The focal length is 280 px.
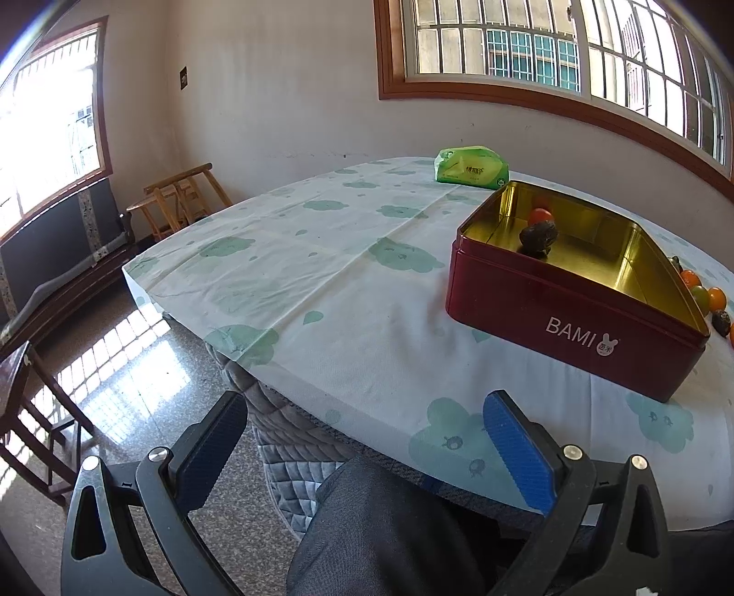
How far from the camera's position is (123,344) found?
1.069 metres

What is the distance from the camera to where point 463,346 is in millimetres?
144

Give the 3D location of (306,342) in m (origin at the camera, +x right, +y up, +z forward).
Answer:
(-0.032, -0.017, 0.152)

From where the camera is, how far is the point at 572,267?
0.686ft

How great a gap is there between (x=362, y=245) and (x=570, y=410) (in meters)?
0.203

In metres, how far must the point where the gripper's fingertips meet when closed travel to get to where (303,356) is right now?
0.037

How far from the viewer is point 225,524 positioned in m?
0.526

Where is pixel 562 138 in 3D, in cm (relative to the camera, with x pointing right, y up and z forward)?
(62.0, 54.5, 59.9)

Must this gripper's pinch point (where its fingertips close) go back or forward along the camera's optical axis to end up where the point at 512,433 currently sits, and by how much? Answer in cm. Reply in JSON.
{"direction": "back", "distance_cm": 4.9}

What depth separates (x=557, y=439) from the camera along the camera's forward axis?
3.69 inches

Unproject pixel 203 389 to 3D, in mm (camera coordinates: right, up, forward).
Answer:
(-595, -290, 893)

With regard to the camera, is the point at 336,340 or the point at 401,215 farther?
the point at 401,215

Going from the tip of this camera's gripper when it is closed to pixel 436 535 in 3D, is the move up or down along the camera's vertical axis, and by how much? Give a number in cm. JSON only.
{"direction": "down", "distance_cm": 6.4}

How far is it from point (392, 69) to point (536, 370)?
1.136m

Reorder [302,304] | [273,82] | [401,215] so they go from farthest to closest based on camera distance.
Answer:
[273,82]
[401,215]
[302,304]

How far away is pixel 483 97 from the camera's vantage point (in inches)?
26.28

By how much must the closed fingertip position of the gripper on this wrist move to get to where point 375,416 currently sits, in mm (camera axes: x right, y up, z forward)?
(5, -10, -15)

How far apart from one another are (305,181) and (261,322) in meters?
0.425

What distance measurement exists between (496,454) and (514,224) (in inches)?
10.91

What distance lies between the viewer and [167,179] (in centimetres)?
94.6

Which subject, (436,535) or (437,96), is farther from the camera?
(437,96)

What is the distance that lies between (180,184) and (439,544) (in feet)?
4.890

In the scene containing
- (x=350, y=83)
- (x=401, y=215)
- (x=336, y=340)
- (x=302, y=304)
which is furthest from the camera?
(x=350, y=83)

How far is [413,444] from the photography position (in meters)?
0.105

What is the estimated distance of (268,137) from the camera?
1.280 metres

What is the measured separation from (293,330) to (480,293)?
10.7 centimetres

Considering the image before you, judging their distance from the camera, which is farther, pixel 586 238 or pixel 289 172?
pixel 289 172
